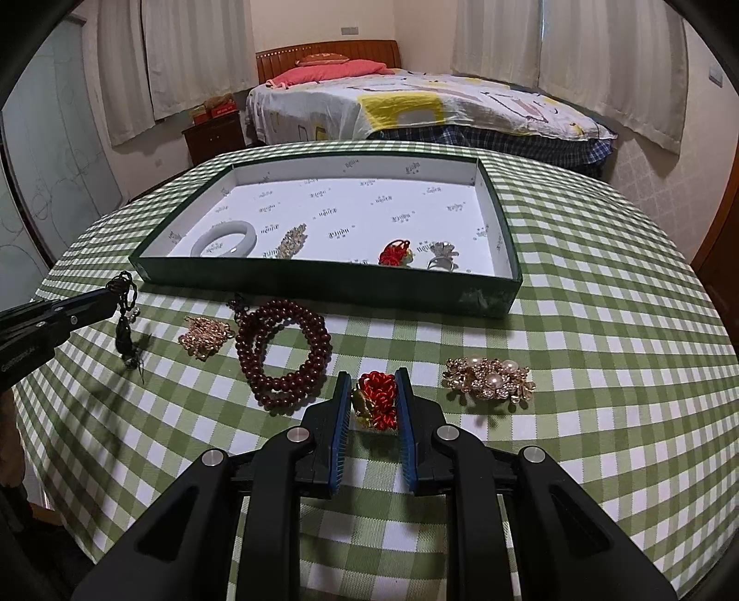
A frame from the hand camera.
### Calculate the distance from the gold pearl brooch at (489, 377) to the point at (253, 102).
Looks like 2240 mm.

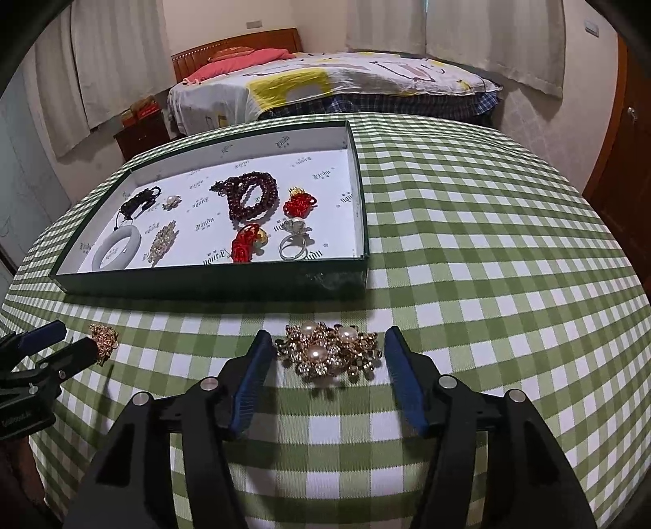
### Calculate the distance from the gold brooch at (329, 354) to the point at (150, 132).
Looks like 2311 mm.

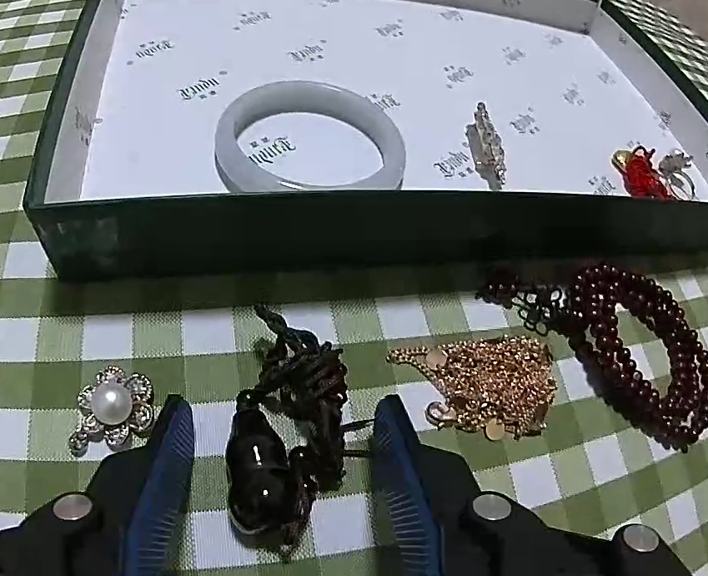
### Calculate the distance from the point at (400, 351) to the black pendant at (259, 479).
Looks like 58 mm.

